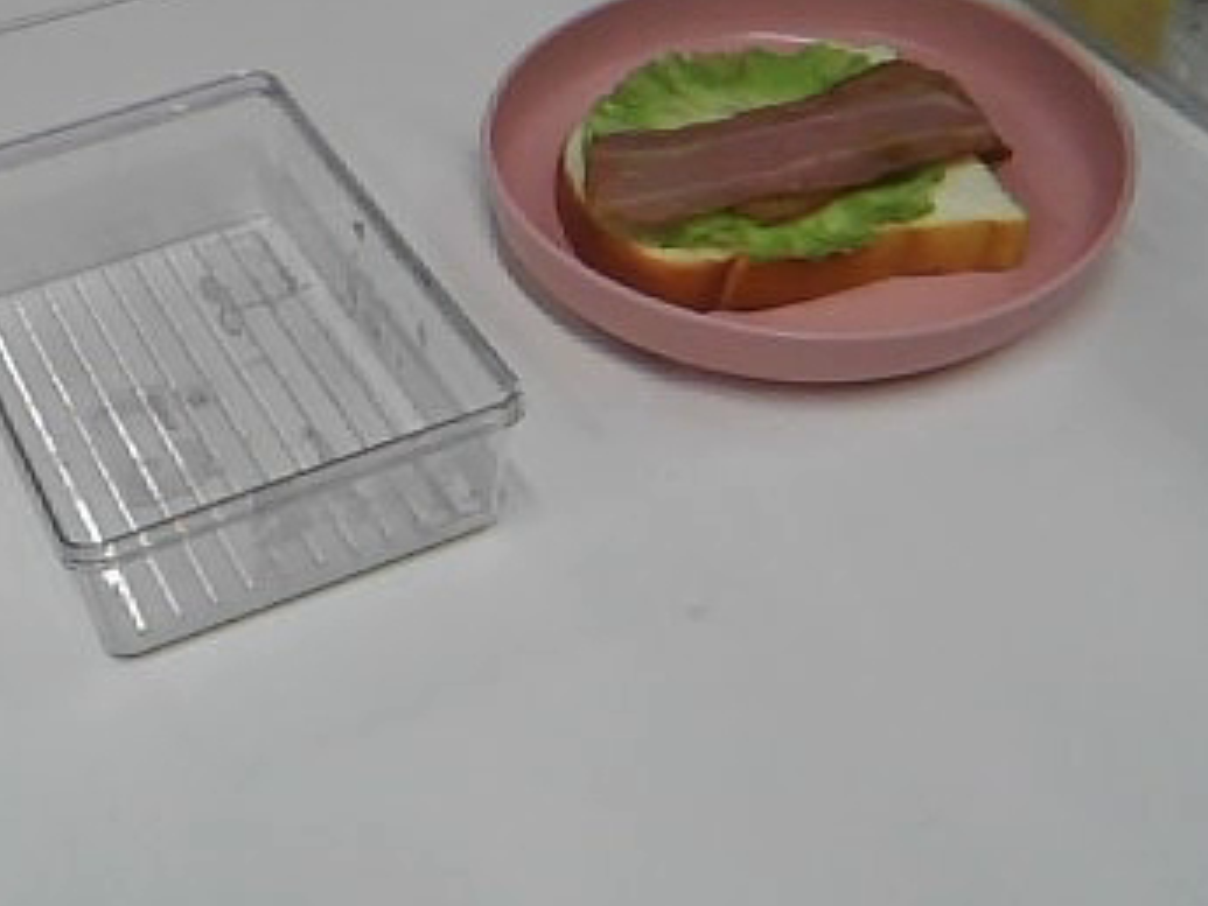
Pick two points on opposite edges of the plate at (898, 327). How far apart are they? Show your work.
Real span ≈ 20.4 cm
Edge pixels: (488, 173), (1132, 173)
Apparent span = 1132 - 488 = 644 px
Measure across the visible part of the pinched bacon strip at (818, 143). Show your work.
Real span ≈ 12.9 cm
Edge pixels: (590, 202), (970, 105)
Apparent span = sqrt((970 - 590)^2 + (202 - 105)^2) = 392 px
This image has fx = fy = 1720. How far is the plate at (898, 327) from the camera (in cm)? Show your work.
Distance = focal length * real span / apparent span = 1720 * 20.4 / 644 = 54.5 cm
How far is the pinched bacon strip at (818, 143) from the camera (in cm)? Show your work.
Distance = focal length * real span / apparent span = 1720 * 12.9 / 392 = 56.6 cm
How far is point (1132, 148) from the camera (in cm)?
55.3
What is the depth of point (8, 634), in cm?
48.3
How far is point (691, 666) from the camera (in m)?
0.464
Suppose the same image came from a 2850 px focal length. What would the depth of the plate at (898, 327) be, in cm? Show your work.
Distance = focal length * real span / apparent span = 2850 * 20.4 / 644 = 90.3 cm
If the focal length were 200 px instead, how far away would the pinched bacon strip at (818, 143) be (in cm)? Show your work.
Distance = focal length * real span / apparent span = 200 * 12.9 / 392 = 6.6 cm
